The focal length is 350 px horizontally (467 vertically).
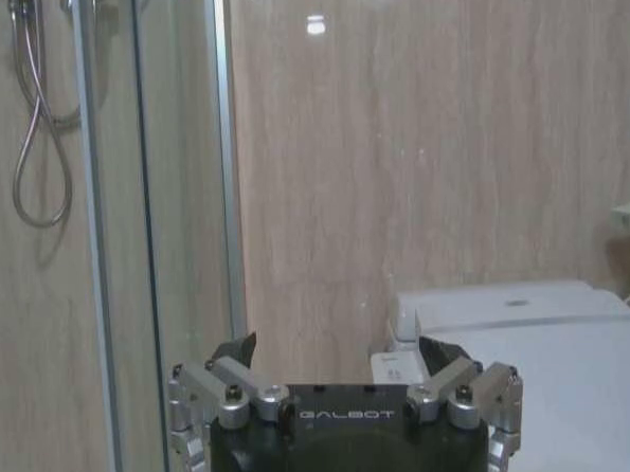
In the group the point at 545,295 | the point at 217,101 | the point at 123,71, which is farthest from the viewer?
the point at 217,101

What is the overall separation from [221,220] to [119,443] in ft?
1.461

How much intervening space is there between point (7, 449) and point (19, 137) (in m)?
0.617

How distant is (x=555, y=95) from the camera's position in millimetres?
833

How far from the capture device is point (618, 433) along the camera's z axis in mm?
455

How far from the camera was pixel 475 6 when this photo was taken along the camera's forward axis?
0.834m

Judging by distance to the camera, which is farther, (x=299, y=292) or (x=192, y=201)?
(x=299, y=292)

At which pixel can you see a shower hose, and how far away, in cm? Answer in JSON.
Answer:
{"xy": [38, 118], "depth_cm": 87.2}

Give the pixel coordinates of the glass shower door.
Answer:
(154, 191)

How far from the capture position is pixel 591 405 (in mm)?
476

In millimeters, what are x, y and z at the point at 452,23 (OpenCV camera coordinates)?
(340, -396, 837)

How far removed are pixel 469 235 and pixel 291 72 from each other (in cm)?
54.0

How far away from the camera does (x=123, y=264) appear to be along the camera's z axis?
42.0cm

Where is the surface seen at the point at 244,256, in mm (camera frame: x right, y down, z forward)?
(-179, 38, 861)

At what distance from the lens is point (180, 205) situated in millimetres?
611

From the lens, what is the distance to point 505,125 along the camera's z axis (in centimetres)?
84.1

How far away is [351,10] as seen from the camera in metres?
0.845

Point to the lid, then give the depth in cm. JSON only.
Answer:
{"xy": [576, 402], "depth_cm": 48.3}

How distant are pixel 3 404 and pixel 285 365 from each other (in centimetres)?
75.7

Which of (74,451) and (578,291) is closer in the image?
(578,291)
